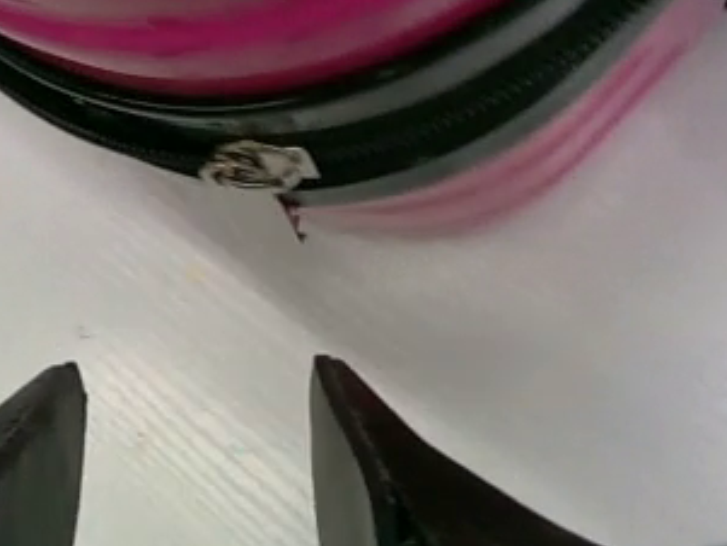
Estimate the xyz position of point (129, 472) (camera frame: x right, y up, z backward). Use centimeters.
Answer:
(-6.7, -5.7, -26.8)

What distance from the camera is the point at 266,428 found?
260 mm

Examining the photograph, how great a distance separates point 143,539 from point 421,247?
11.2 centimetres

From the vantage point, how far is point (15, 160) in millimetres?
291

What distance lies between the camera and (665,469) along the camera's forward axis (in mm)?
238

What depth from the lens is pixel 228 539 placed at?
0.259m

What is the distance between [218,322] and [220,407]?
0.024 metres

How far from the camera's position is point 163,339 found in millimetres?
271

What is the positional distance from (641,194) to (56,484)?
0.175m

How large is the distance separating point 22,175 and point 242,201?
2.96 inches

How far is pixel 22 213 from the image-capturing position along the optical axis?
0.287m

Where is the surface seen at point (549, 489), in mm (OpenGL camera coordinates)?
(45, -53, -243)

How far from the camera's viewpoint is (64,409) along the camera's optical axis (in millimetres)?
127

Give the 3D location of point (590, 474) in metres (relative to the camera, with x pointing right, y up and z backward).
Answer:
(0.054, -0.049, -0.241)

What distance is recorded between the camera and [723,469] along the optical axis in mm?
235

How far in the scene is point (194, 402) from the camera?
0.266 meters

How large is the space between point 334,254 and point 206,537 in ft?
0.280

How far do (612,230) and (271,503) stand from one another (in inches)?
4.45
